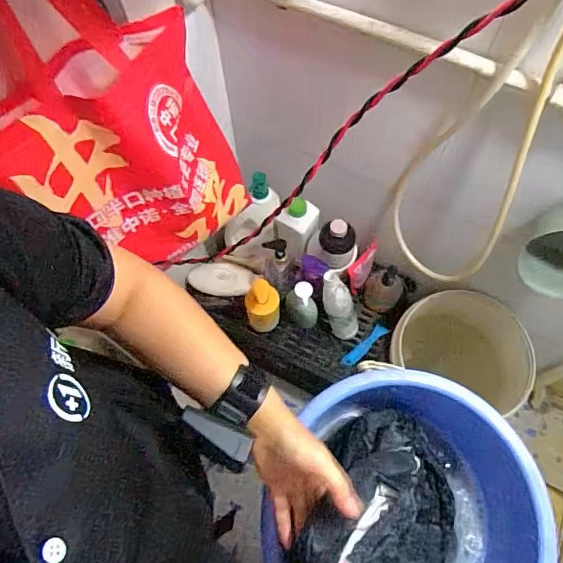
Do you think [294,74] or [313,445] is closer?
[313,445]

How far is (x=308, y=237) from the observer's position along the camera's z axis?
3.415 feet

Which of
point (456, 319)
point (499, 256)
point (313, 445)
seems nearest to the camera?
point (313, 445)

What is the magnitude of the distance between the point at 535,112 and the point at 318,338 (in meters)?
0.688

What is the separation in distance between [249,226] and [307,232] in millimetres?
136

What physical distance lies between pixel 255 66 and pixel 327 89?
0.132 metres

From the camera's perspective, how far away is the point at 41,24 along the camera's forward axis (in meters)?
0.473

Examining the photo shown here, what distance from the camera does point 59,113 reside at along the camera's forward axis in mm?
504

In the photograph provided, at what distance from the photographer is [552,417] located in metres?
1.278

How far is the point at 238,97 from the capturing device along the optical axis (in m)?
0.824

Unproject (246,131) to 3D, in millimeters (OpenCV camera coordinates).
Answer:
(-69, -299, 880)

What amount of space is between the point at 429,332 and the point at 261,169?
608 mm

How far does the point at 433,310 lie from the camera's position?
3.588 feet

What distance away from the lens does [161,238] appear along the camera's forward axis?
28.03 inches

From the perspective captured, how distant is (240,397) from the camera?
0.414 m

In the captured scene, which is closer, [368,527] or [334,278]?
[368,527]

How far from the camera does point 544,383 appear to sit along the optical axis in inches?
46.11

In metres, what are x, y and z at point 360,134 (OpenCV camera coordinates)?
(0.152, -0.280, 0.830)

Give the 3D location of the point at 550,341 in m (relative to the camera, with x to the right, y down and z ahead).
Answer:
(0.643, 0.143, 1.021)

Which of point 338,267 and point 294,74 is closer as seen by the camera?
point 294,74

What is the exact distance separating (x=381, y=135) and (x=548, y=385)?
2.807 ft

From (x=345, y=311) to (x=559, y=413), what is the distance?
815mm

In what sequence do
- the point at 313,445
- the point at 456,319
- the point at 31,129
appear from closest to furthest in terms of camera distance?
1. the point at 313,445
2. the point at 31,129
3. the point at 456,319
